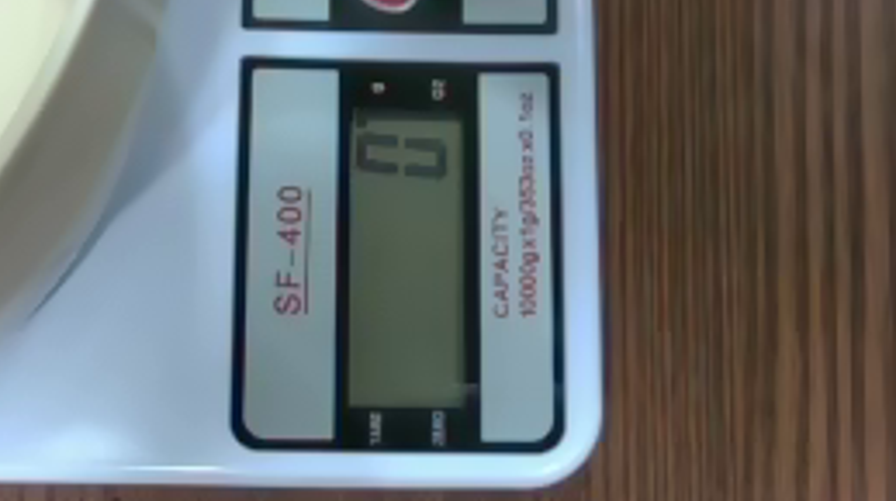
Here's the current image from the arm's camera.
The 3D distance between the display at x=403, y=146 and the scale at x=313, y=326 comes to 3.5 centimetres.
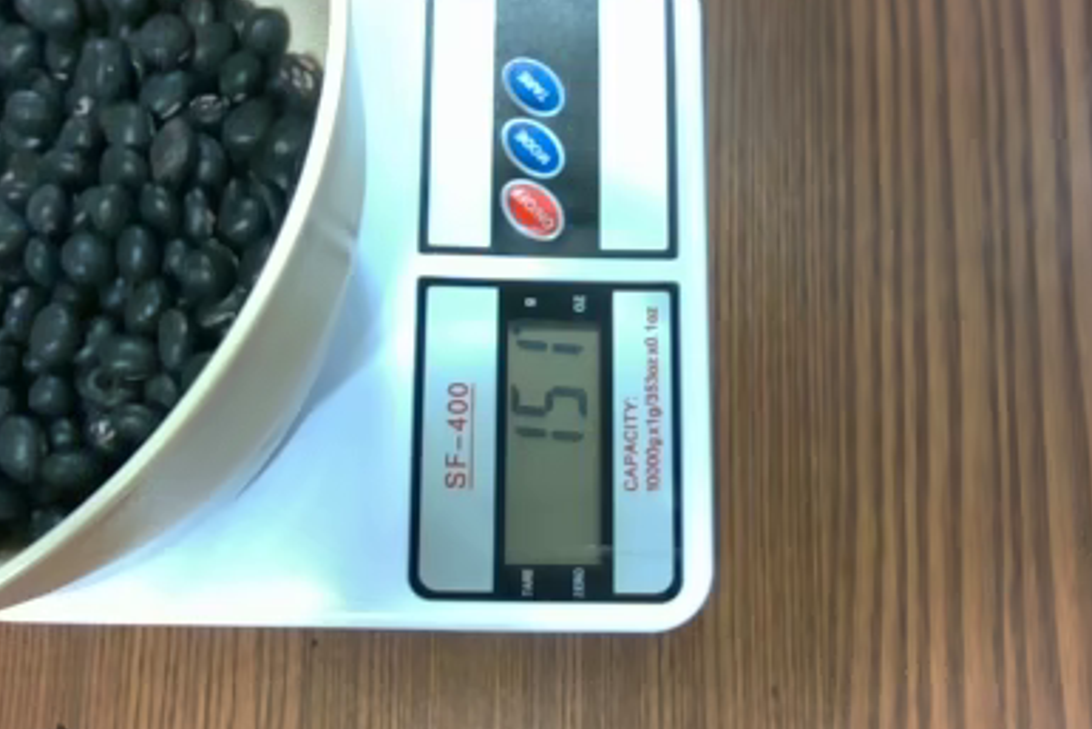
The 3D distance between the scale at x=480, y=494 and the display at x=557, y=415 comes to 2.3 centimetres.
